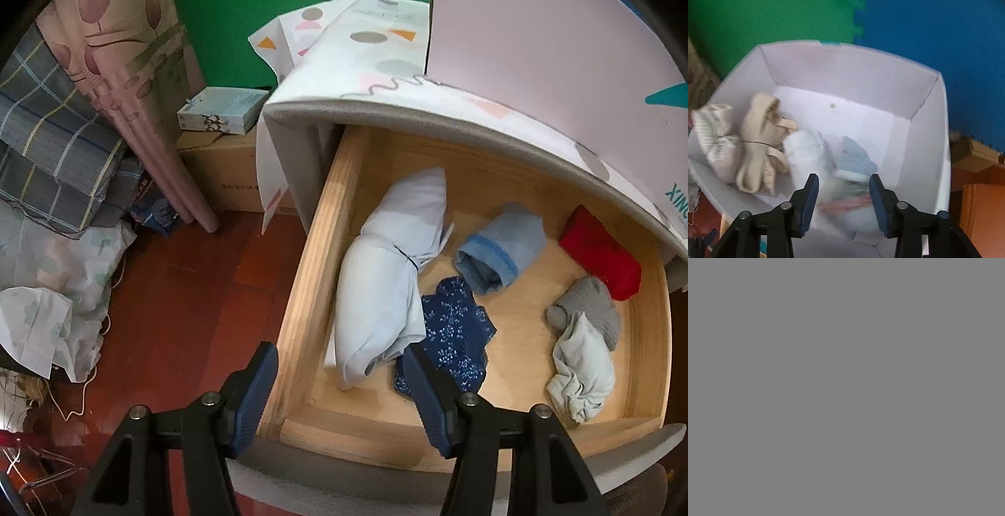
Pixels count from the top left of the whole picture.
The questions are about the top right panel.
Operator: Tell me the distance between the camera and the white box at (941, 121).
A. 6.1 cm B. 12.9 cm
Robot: B
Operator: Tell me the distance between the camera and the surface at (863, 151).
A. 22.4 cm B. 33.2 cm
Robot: A
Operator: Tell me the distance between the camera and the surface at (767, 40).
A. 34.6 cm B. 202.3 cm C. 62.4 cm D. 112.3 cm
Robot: A
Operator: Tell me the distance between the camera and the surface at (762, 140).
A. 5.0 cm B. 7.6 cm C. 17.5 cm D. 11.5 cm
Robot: C
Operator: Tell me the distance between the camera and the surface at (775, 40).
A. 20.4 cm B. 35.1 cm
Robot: B
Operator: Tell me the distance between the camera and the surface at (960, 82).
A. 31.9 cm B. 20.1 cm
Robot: A
